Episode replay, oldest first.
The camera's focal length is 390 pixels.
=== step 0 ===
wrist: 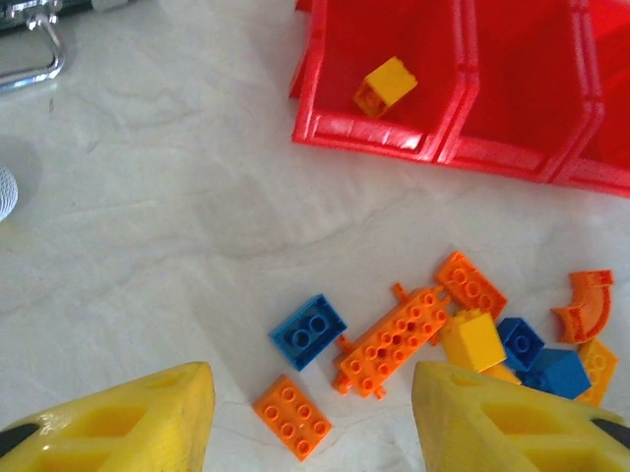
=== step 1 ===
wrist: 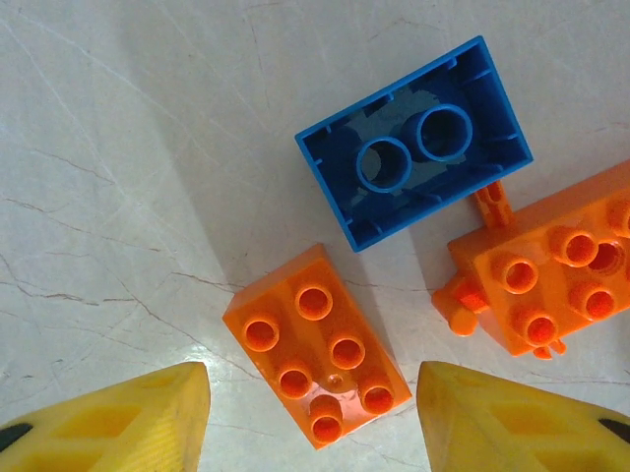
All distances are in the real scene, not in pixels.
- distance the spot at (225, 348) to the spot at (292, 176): 2 inches
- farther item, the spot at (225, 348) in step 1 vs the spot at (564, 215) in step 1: the spot at (225, 348) in step 1
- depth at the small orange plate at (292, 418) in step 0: 10 inches
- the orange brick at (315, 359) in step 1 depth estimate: 4 inches
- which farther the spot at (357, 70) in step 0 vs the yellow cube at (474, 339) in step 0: the spot at (357, 70) in step 0
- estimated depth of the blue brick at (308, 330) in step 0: 11 inches
